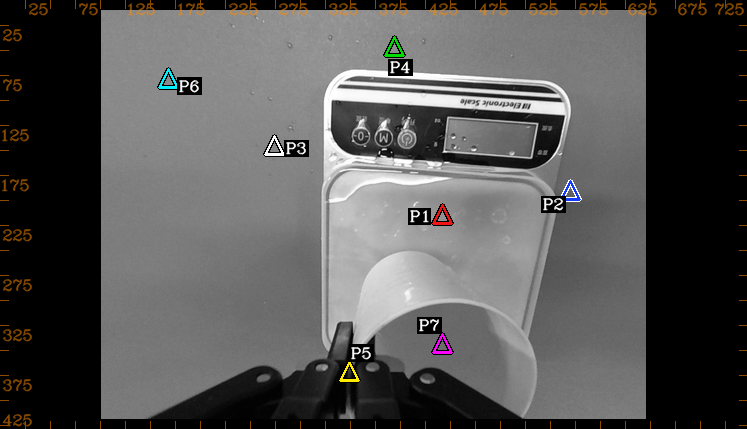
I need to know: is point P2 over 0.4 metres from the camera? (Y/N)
N
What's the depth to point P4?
0.206 metres
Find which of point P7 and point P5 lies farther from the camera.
Point P7
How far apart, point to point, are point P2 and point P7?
0.134 metres
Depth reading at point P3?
0.234 metres
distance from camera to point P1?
0.203 metres
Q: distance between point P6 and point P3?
0.085 metres
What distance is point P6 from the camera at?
0.228 metres
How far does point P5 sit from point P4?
0.187 metres
